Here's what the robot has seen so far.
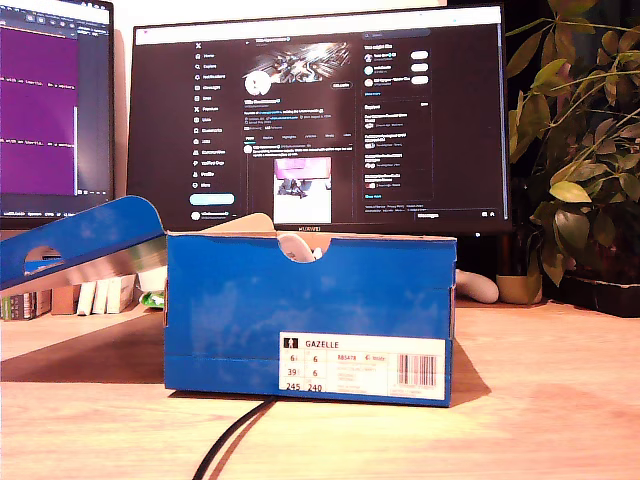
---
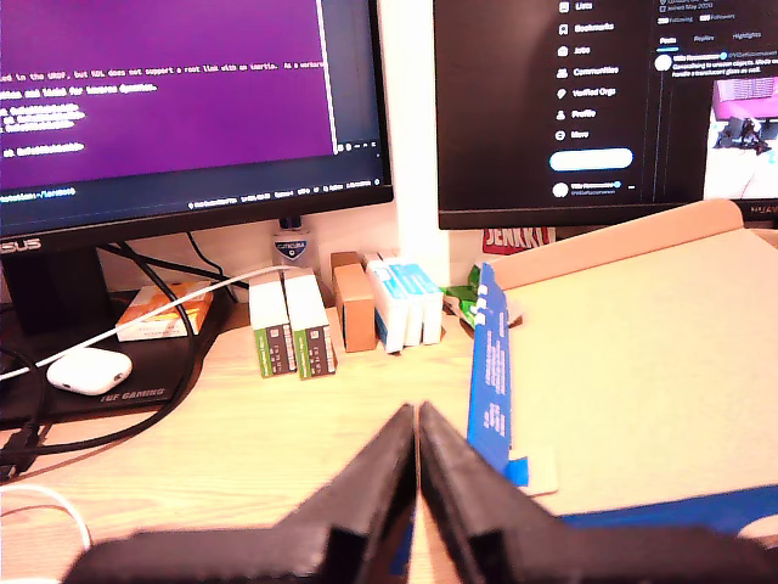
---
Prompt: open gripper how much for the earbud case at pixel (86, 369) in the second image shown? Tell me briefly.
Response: Roughly 2.4 inches.

